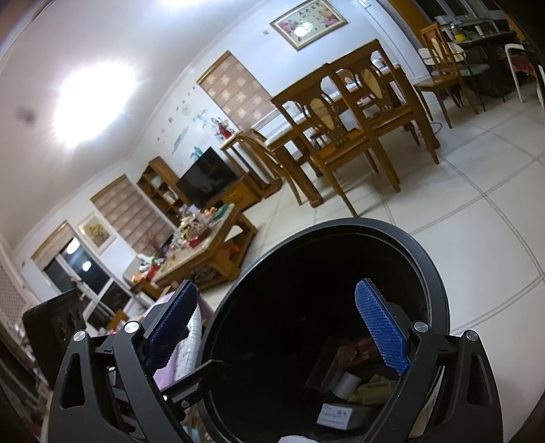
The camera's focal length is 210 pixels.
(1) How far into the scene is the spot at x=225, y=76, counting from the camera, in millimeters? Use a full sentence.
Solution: From where the picture was taken, the spot at x=225, y=76 is about 2939 millimeters away.
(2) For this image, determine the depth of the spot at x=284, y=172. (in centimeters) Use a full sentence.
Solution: The distance between the lens and the spot at x=284, y=172 is 220 centimeters.
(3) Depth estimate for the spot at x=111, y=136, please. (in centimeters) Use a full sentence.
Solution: The estimated depth of the spot at x=111, y=136 from the camera is 286 centimeters.
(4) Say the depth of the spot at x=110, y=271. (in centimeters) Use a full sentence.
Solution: The range from the camera to the spot at x=110, y=271 is 310 centimeters.
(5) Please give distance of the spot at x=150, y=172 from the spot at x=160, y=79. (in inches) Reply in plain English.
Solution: Straight-line distance, the spot at x=150, y=172 to the spot at x=160, y=79: 84 inches.
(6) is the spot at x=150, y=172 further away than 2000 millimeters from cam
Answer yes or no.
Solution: yes
